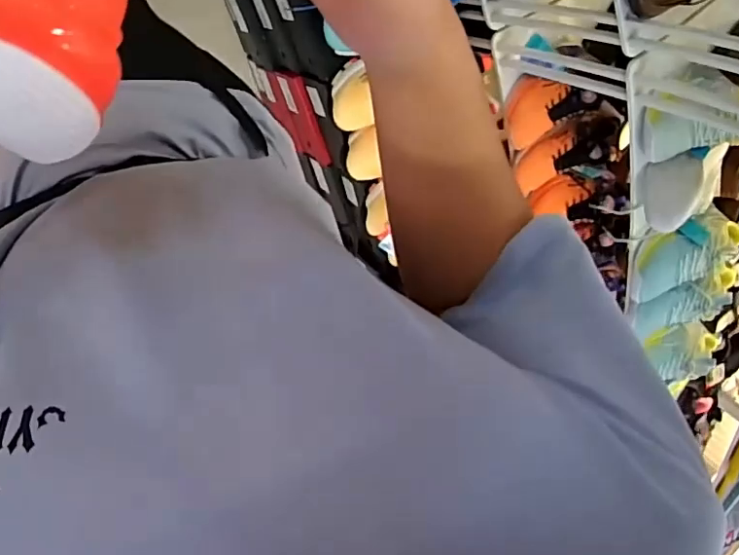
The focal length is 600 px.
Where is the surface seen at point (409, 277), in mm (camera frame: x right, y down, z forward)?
(25, 0, 363)

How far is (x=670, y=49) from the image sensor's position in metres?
0.857

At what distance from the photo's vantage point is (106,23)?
0.494 ft

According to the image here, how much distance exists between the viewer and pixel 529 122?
1167mm

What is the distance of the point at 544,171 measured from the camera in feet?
4.037

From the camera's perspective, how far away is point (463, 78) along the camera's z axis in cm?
25.1

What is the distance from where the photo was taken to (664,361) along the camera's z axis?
1193 mm

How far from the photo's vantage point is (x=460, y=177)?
1.003ft

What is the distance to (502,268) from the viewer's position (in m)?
0.342

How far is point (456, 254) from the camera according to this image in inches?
13.50
